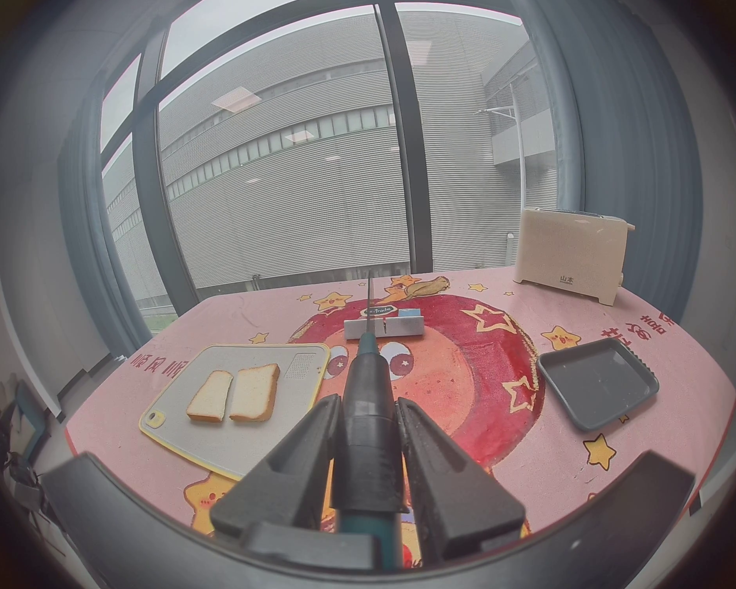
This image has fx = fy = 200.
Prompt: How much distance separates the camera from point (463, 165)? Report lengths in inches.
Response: 27.3 in

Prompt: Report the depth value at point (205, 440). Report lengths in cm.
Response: 15.3 cm

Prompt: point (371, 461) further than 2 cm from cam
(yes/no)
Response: yes

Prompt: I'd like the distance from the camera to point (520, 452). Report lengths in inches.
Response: 4.6 in

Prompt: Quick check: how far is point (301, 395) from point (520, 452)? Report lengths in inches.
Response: 8.7 in

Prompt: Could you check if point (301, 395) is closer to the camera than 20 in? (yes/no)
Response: yes

